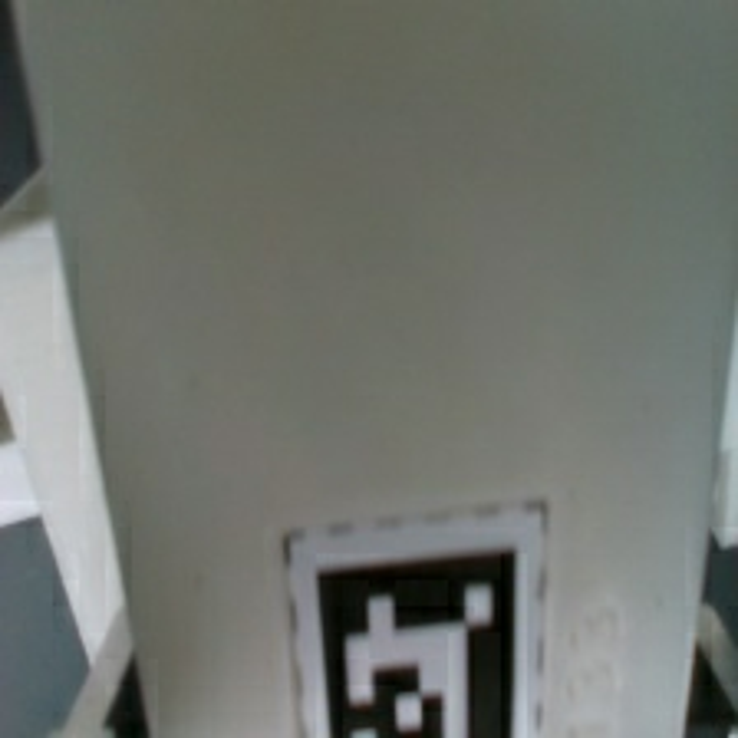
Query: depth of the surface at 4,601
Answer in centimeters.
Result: 25.1 centimeters.
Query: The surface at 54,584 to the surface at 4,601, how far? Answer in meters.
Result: 0.025 meters.
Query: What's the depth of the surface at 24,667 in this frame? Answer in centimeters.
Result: 26.2 centimeters.
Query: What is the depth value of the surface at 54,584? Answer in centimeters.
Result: 25.1 centimeters.
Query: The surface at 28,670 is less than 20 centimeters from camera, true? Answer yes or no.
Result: No.
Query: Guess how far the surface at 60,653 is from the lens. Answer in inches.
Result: 10.3 inches.
